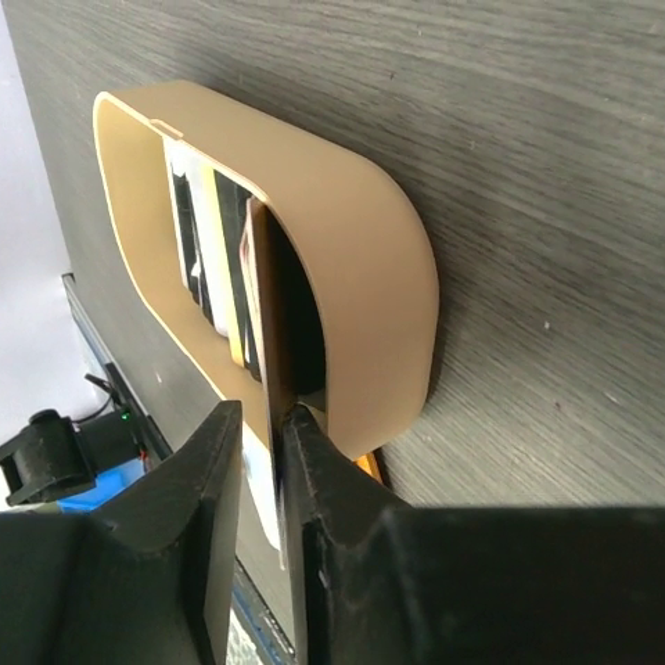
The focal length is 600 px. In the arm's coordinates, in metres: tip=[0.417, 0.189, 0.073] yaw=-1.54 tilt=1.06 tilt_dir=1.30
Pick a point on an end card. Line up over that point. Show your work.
End card: at (270, 319)
Where the gripper would land: (369, 369)
Offset right in the image: about -0.002 m
Offset up in the image: about 0.025 m
Image right, in the arm's axes = (cos(yaw), sin(yaw)) = (cos(-1.54), sin(-1.54)) = (0.031, -1.000)
Image up, in the arm's axes = (-sin(yaw), cos(yaw)) = (1.000, 0.031)
Move = offset right * image right + offset up * image up = -0.002 * (0.031, -1.000) + 0.025 * (1.000, 0.031) = (0.025, 0.003) m
Target = tip + move = (0.417, 0.189) + (0.025, 0.003) = (0.442, 0.192) m
Distance to move = sqrt(0.025^2 + 0.003^2) = 0.025 m
Already lined up (within 0.02 m)? 0.025 >= 0.02, so no
